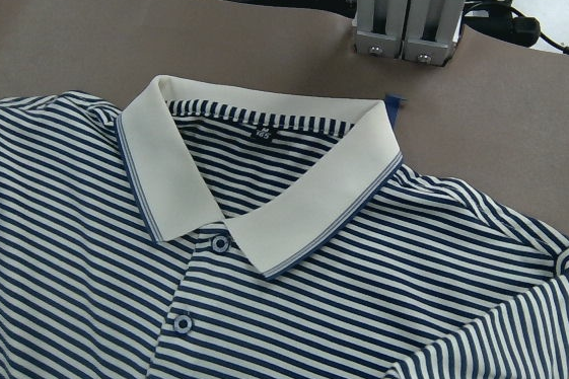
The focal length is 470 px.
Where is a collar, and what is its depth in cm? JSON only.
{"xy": [279, 232], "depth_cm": 28.4}
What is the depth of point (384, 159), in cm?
28.9
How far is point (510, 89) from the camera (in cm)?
31.4
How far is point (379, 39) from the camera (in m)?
0.309
